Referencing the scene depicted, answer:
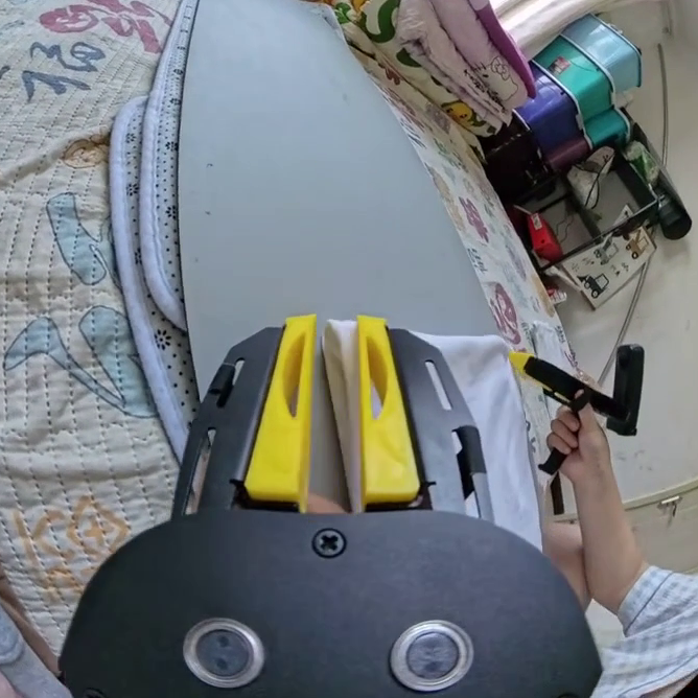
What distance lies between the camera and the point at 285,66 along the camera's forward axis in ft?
1.022

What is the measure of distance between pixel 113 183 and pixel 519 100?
1.604m

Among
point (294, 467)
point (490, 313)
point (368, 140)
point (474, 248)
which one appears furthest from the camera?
point (474, 248)

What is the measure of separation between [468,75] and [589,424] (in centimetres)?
130.4

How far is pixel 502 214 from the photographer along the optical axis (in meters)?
1.067

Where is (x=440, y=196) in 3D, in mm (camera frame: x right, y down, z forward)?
(187, -297, 518)

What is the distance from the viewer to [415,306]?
308 millimetres

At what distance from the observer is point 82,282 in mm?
128

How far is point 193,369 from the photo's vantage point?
0.154 meters

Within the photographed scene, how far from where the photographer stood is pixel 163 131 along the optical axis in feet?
0.542

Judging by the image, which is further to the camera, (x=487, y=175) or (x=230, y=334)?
(x=487, y=175)

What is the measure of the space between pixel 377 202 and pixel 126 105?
29.9 cm

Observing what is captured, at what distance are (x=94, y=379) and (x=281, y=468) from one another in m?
0.136

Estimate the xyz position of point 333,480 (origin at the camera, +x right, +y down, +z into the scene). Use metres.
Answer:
(-0.009, 0.088, 0.187)

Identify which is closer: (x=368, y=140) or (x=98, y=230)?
(x=98, y=230)

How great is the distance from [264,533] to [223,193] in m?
0.219

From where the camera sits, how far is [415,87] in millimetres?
861

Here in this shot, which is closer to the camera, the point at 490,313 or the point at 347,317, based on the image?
the point at 347,317

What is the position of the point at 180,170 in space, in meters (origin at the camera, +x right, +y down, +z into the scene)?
(-0.123, -0.127, 0.166)

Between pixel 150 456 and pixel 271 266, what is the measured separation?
0.147 m

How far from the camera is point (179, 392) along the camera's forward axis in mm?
152

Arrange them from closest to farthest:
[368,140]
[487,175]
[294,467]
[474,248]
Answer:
1. [294,467]
2. [368,140]
3. [474,248]
4. [487,175]

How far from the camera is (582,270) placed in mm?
1714
